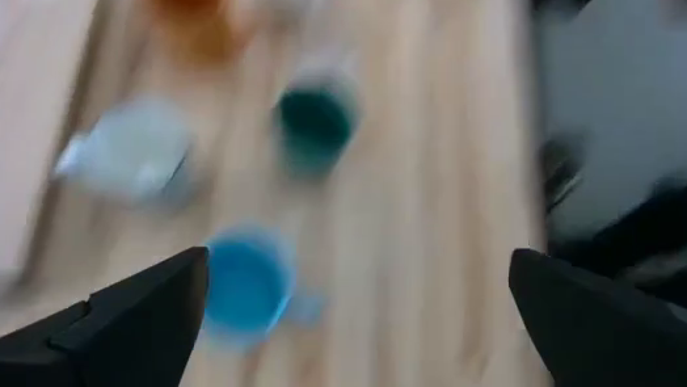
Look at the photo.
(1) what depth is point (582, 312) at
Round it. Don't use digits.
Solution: eight centimetres
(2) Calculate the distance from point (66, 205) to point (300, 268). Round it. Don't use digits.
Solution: twenty-six centimetres
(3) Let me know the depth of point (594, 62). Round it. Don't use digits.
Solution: fifty-six centimetres
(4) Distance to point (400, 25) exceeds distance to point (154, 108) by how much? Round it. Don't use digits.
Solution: seventeen centimetres
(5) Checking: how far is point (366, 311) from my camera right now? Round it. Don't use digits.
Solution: forty-four centimetres
